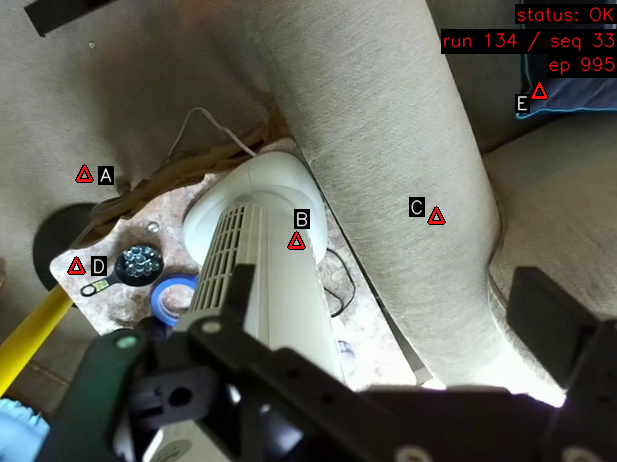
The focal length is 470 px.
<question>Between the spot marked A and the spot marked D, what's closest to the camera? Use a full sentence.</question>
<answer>Of the two, the spot marked A and the spot marked D, the one nearest the camera is the spot marked D.</answer>
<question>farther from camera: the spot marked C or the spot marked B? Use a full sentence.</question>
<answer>Comparing the spot marked B and the spot marked C, the more distant object is the spot marked C.</answer>
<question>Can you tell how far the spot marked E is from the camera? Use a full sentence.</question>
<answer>In camera coordinates, the spot marked E has a depth of 0.807 meters.</answer>
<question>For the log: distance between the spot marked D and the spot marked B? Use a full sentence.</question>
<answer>The spot marked D and the spot marked B are 0.495 meters apart.</answer>
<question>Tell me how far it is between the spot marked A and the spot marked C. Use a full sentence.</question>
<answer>Taking depth into account, the spot marked A and the spot marked C are 1.029 meters apart.</answer>
